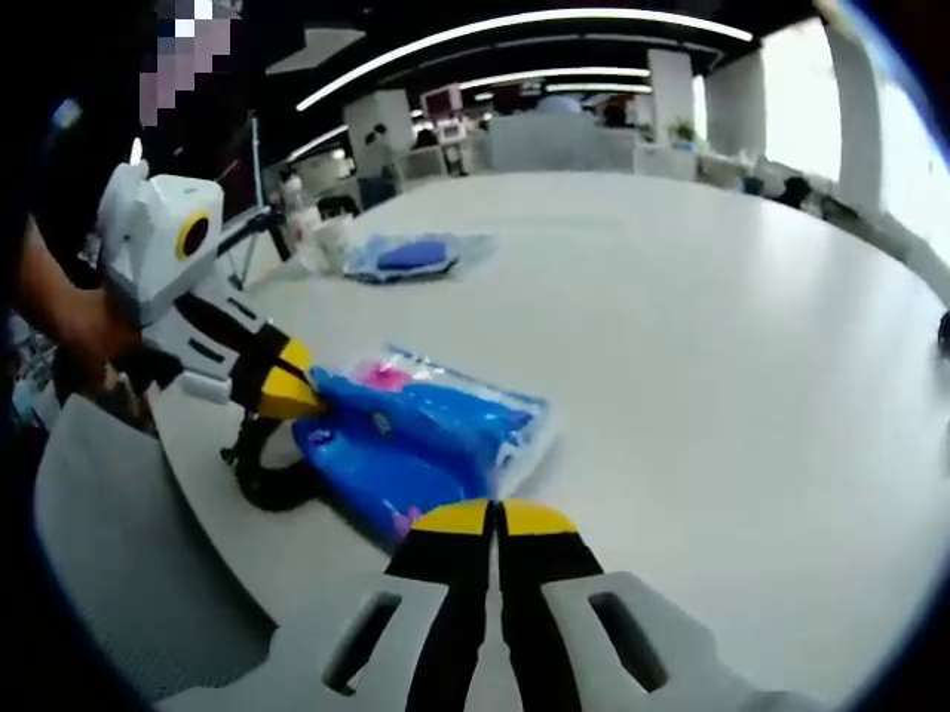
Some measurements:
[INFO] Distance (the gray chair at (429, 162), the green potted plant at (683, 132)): 2.604 metres
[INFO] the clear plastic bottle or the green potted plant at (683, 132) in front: the clear plastic bottle
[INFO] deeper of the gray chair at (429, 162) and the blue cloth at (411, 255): the gray chair
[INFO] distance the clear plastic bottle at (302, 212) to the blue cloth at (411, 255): 0.242 metres
